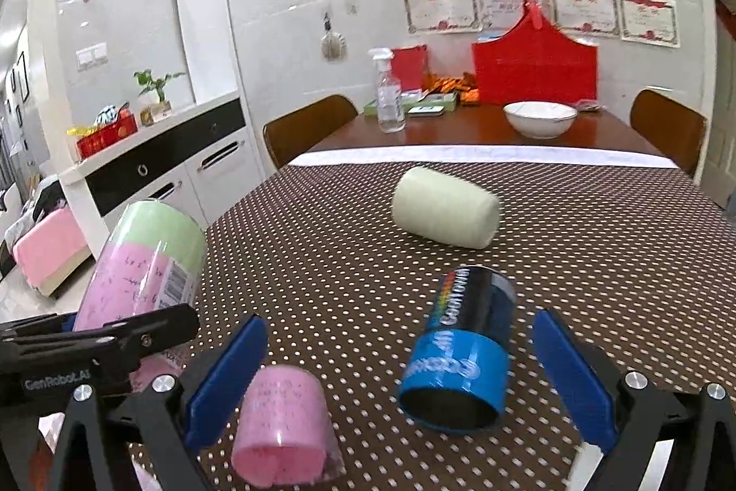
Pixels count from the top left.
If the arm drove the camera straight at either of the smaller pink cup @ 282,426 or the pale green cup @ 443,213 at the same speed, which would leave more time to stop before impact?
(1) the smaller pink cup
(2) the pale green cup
2

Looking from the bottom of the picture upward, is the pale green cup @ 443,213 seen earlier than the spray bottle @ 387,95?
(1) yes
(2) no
1

